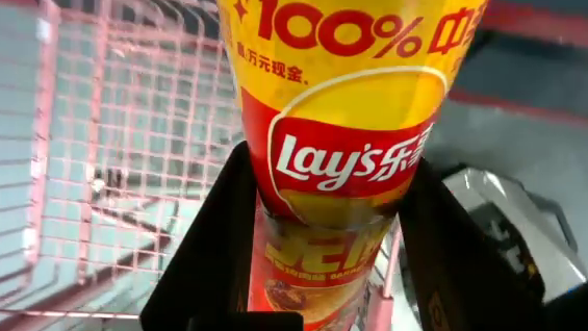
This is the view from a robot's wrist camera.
* **depth at the point at (411, 154):** 7.8 cm
* **depth of the point at (387, 197):** 8.4 cm
* **measured depth of the point at (364, 79):** 6.0 cm
* **distance from camera to the point at (502, 281):** 6.7 cm
* **estimated depth of the point at (353, 214):** 8.5 cm
